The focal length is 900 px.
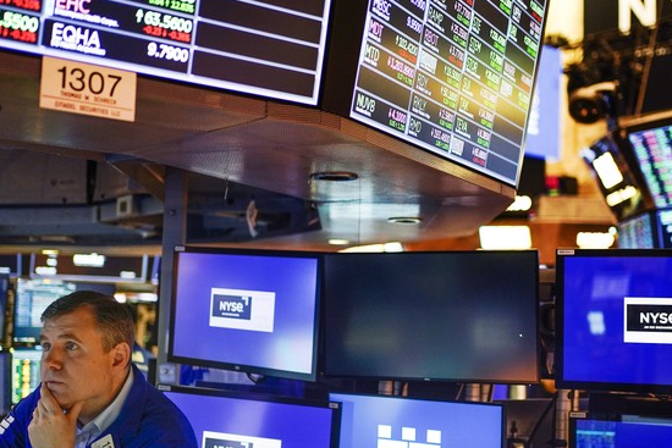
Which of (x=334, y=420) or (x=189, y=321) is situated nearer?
(x=334, y=420)

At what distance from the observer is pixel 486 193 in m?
3.20

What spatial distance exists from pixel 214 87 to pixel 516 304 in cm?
102

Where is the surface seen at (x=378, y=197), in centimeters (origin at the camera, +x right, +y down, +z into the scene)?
(15, -10, 327)

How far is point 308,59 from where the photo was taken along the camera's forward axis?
224 centimetres

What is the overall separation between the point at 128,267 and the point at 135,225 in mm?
3382

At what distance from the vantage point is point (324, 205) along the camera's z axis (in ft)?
11.9

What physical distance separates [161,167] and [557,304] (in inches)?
63.3

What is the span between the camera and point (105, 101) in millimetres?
1969

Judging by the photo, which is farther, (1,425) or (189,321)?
(189,321)

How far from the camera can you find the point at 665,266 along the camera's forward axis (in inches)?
90.1

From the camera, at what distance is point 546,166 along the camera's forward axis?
1036 centimetres

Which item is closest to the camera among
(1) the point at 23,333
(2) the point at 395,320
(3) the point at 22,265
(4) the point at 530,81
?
(2) the point at 395,320

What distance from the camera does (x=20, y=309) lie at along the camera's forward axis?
5.00 meters

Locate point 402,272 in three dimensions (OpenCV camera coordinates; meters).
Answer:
(0.20, 0.14, 2.62)

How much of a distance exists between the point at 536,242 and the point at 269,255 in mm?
7339

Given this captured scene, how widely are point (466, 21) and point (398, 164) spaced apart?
0.56 m

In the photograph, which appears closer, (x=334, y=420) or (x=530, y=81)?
(x=334, y=420)

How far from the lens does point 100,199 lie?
179 inches

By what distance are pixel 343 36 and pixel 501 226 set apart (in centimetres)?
711

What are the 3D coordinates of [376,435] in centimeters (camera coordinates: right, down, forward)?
(11, 59, 249)

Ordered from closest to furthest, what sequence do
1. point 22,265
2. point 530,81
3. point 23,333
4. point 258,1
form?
point 258,1, point 530,81, point 23,333, point 22,265

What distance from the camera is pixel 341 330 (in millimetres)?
2687
